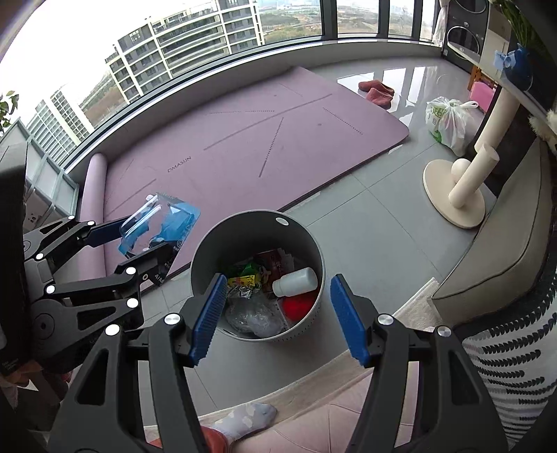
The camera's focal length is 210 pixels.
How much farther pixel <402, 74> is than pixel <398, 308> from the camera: 706mm.
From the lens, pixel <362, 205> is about 681mm away.
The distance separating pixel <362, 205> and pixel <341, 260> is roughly 210mm.
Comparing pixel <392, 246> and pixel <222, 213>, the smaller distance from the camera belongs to pixel <392, 246>.
